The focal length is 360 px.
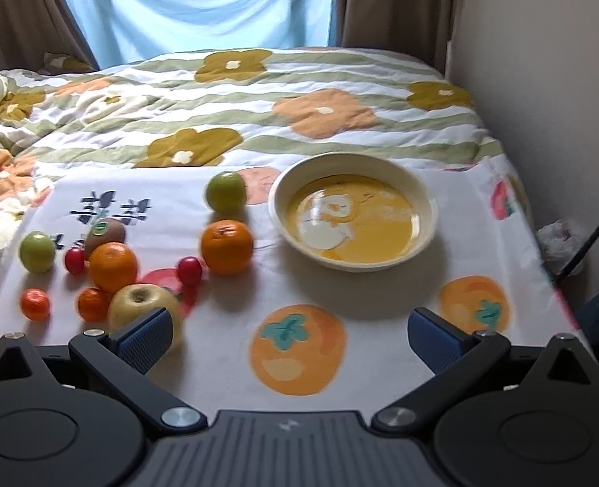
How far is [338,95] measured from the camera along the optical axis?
1057mm

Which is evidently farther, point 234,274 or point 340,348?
point 234,274

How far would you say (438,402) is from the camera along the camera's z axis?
0.208 ft

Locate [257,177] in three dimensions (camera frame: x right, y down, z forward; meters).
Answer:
(-0.060, -0.093, 0.513)

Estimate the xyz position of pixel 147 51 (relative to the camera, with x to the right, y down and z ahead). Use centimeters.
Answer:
(-74.0, -93.4, 151.0)

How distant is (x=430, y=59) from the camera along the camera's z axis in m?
1.443

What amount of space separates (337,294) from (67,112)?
3.815 feet

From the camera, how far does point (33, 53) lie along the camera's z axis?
131.7 centimetres

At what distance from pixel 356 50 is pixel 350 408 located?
1.387 metres

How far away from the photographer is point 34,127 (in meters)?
0.964

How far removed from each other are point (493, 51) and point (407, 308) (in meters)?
1.155

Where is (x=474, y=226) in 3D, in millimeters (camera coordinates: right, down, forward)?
(231, -20, 446)

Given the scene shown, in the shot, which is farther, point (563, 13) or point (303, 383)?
point (563, 13)

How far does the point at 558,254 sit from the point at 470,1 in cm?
102.3

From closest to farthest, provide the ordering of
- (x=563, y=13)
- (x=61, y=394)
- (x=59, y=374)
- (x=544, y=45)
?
(x=61, y=394), (x=59, y=374), (x=563, y=13), (x=544, y=45)

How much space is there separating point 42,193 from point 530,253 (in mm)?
694

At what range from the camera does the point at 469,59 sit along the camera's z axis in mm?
1219

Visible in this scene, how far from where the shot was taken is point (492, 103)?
1.125 metres

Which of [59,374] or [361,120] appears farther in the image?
[361,120]

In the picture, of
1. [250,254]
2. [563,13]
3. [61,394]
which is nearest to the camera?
[61,394]

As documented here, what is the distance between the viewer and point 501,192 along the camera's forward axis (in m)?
0.459

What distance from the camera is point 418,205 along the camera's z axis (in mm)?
451

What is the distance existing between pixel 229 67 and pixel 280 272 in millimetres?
1065
